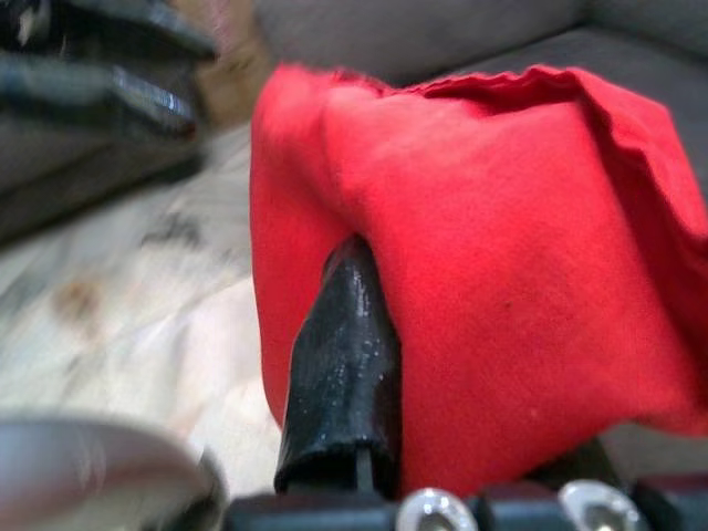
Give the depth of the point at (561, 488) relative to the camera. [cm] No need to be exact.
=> around 5 cm
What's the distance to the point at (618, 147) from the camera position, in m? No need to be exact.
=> around 0.06 m
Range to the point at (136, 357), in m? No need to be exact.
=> around 0.87 m
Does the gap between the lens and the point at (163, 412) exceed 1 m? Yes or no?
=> no
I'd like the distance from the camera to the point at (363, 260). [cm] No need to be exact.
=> around 7 cm
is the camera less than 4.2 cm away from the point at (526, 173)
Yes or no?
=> no
